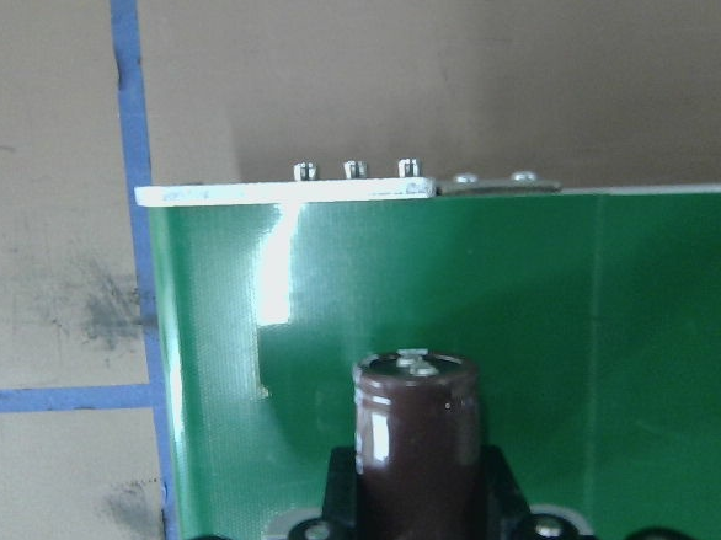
<question>The spot at x=294, y=288 is how far from the camera? Reply in plain English.</question>
<answer>The estimated depth of the spot at x=294, y=288 from the camera is 0.157 m.</answer>
<question>Determine whether the spot at x=140, y=364 is located at a distance greater than 0.1 m from the camera.</question>
<answer>Yes.</answer>
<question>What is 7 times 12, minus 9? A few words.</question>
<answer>It is 75</answer>
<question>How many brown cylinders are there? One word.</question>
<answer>One</answer>
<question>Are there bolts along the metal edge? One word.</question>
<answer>Yes</answer>
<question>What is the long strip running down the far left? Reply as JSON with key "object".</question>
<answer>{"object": "blue tape"}</answer>
<question>Distance from the capacitor at x=415, y=453 to the spot at x=427, y=345? Reply in plain English.</question>
<answer>The vector from the spot at x=427, y=345 to the capacitor at x=415, y=453 has a length of 0.036 m.</answer>
